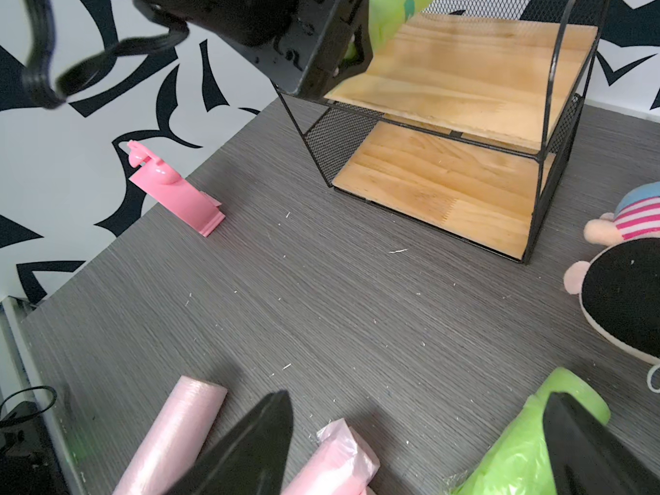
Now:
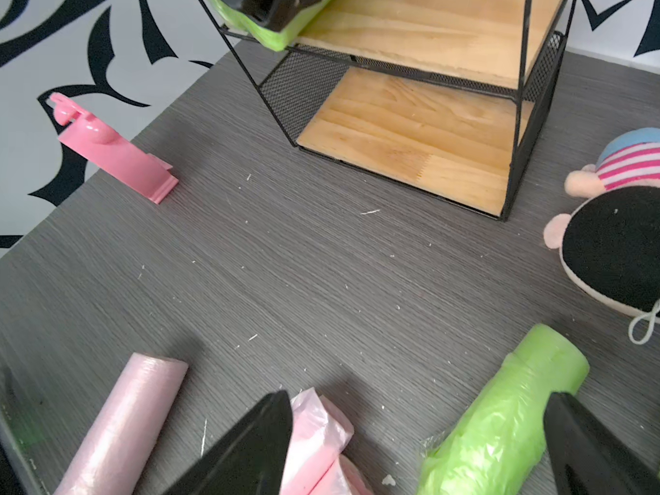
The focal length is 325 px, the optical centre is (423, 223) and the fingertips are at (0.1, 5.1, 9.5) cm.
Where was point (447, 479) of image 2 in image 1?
out of view
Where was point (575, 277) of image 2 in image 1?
[594, 323]
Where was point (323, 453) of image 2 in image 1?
[352, 484]
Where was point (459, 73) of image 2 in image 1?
[487, 134]
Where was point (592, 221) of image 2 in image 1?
[610, 270]
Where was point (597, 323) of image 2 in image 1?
[618, 369]
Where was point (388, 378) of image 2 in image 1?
[413, 413]
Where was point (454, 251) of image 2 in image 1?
[477, 292]
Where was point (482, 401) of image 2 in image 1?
[504, 441]
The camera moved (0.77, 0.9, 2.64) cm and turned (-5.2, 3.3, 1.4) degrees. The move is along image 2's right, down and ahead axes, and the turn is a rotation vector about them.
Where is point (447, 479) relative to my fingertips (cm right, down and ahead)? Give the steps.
Same point in image 1: out of view, so can't triangulate
Depth ≈ 21.8 cm
Right of the camera ≈ 1.7 cm
Down from the camera ≈ 16.1 cm
From the fingertips = (right, down, depth) - fingertips = (1.7, 16.1, 21.8) - (0.1, 5.1, 9.5) = (1.6, 11.0, 12.3) cm
If I closed now, would that point be between the fingertips? no
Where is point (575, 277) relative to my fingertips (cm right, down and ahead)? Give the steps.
Same point in image 1: (594, 323)
Lens distortion: small
With the camera's turn undone = (594, 323) rotated by (5.2, -3.3, -1.4) degrees = (569, 285)
Shift in y = 285 - 277 = 8 px, too small to triangulate
Depth ≈ 25.7 cm
Right of the camera ≈ 12.1 cm
Down from the camera ≈ 4.0 cm
From the fingertips = (right, down, depth) - fingertips = (12.1, 4.0, 25.7) - (0.1, 5.1, 9.5) = (12.0, -1.1, 16.2) cm
If I closed now, would that point be between the fingertips? no
